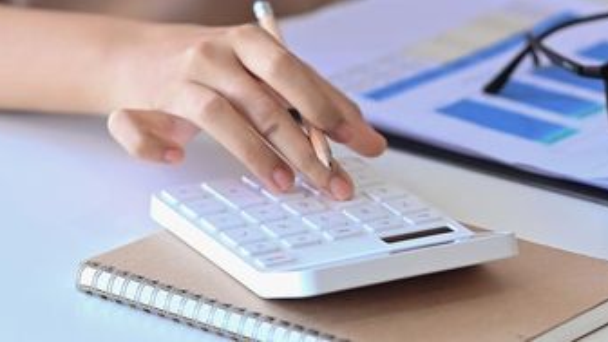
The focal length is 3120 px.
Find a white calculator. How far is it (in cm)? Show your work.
Pixel: (321, 232)
Endpoints: (151, 214), (516, 247)
Apparent size = sqrt((516 - 151)**2 + (247 - 214)**2) = 366 px
Actual size ~ 16.1 cm
Depth = focal length * actual size / apparent size = 3120 * 16.1 / 366 = 137.2 cm
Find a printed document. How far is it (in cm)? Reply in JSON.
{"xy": [545, 107], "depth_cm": 160.7}
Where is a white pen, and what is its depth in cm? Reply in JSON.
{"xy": [304, 125], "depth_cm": 146.1}
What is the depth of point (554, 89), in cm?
163.2
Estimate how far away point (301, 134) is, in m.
1.44
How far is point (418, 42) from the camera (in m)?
1.72
